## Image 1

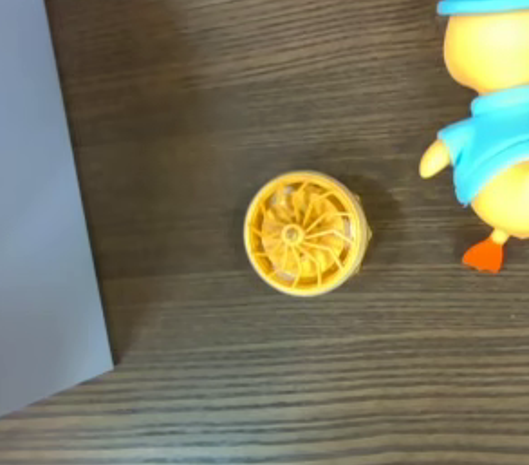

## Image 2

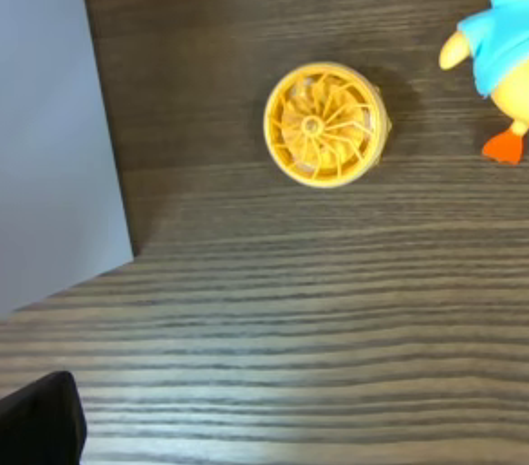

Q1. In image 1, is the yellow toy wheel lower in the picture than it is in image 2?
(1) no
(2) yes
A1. 2

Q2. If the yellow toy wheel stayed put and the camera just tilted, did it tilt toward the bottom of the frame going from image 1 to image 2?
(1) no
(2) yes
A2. 2

